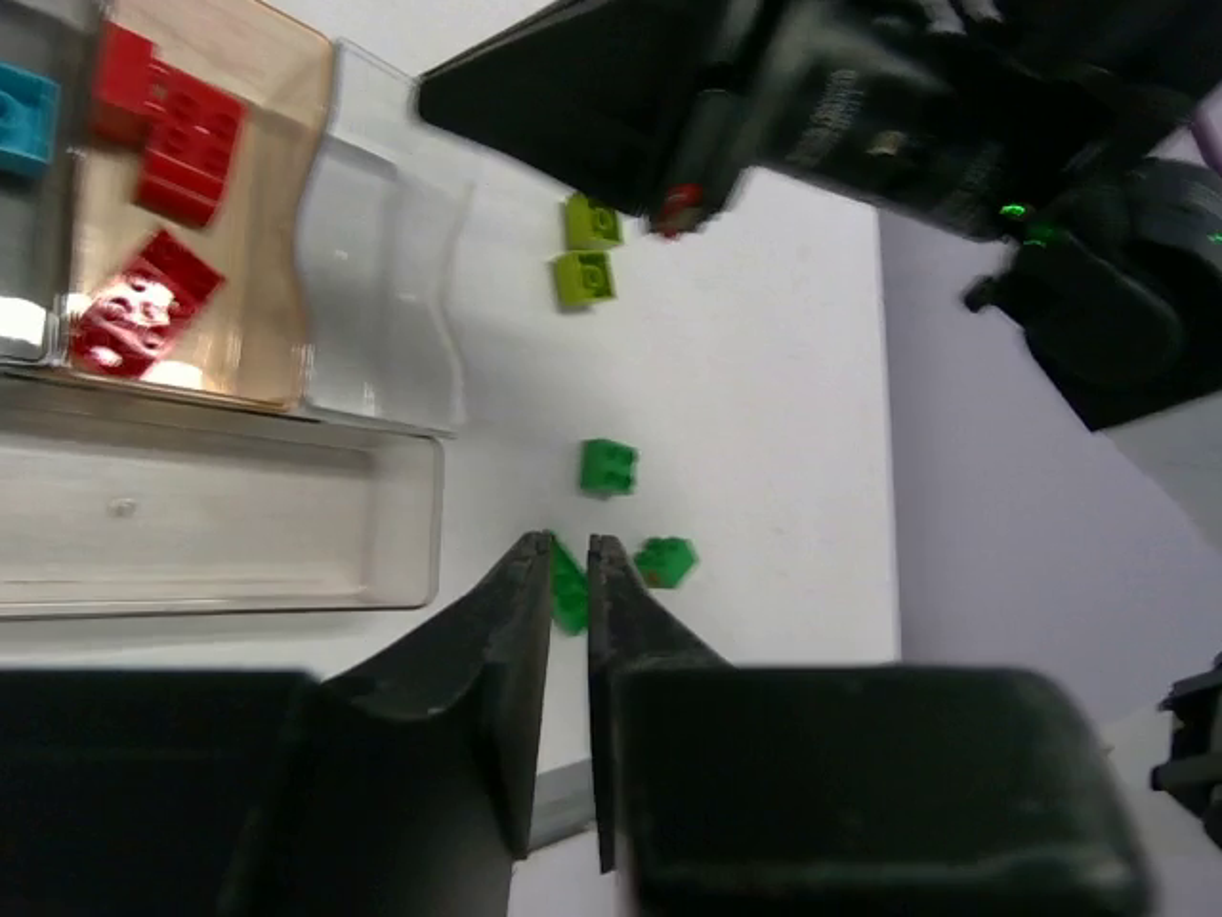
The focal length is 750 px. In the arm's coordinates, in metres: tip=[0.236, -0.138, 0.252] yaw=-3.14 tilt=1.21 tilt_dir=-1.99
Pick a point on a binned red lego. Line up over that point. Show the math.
Binned red lego: pixel (128, 71)
Spot straight below the gripper: (164, 559)
Offset right in the picture ≈ -0.040 m
Offset up in the picture ≈ 0.184 m
Picture right, in the arm's axes = (cos(yaw), sin(yaw)) = (cos(-3.14), sin(-3.14)) = (-1.000, -0.002)
Picture up, in the arm's axes = (-sin(yaw), cos(yaw)) = (0.002, -1.000)
Move = offset right × picture right + offset up × picture up = -0.040 × (-1.000, -0.002) + 0.184 × (0.002, -1.000) = (0.040, -0.184) m
Goal = tip + move = (0.236, -0.138) + (0.040, -0.184) = (0.276, -0.322) m
Length of the move = √(0.040² + (-0.184)²) = 0.188 m
Lined up already (within 0.02 m)? 0.188 ≥ 0.02, so no
